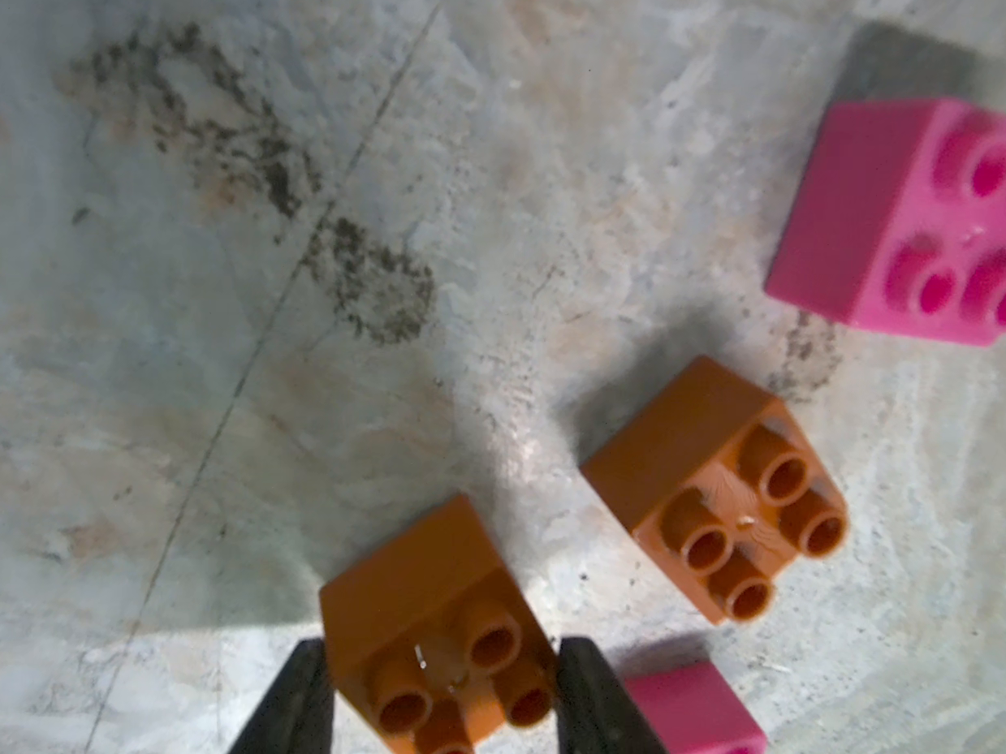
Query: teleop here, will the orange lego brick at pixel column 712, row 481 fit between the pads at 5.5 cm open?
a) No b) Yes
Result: b)
